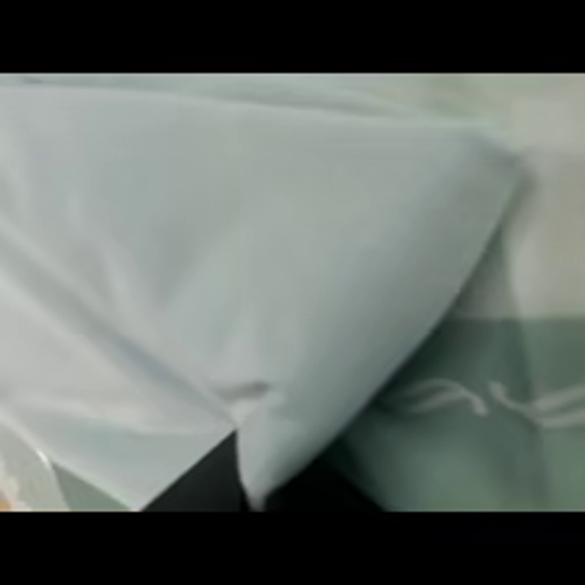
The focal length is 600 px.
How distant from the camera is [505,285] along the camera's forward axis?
5.18 inches

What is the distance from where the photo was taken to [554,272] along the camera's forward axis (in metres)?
0.119

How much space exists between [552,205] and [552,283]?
1.6 centimetres

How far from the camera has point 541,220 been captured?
0.383 feet

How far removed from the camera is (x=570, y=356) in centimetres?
12.4

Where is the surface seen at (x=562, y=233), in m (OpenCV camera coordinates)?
(0.059, -0.018, 0.114)

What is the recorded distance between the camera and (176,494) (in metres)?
0.137

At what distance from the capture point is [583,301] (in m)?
0.117

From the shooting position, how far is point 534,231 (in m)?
0.119

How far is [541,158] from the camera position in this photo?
113 mm

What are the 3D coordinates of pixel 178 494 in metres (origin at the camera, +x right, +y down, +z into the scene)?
(-0.017, 0.039, 0.137)

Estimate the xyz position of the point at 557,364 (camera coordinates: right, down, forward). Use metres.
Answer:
(0.064, 0.008, 0.127)

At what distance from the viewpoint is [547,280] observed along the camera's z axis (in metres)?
0.121
